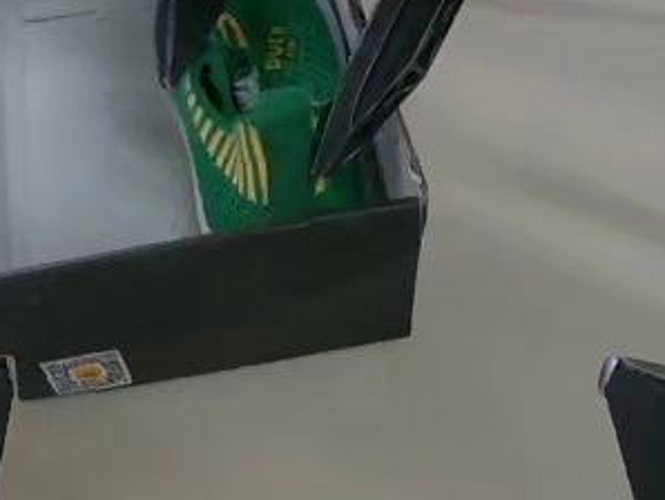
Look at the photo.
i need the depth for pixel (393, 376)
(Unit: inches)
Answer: ~10.4 inches
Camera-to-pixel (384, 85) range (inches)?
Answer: ~9.5 inches
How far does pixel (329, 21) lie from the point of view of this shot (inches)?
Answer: ~11.3 inches
